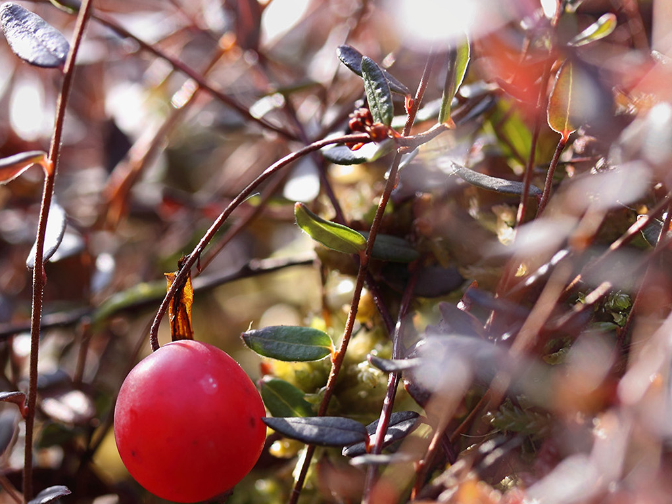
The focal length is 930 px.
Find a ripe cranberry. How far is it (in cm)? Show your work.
Pixel: (189, 422)
Edge pixels: (183, 340), (194, 501)
Span in the image = sqrt((194 - 183)^2 + (501 - 340)^2) = 161 px
Real span ≈ 1.3 cm
Distance = focal length * real span / span in the image = 930 * 1.3 / 161 = 7.5 cm
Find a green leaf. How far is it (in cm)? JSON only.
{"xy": [320, 430], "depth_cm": 7.4}
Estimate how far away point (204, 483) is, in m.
0.073
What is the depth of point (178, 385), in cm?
7.2
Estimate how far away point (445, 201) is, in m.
0.096
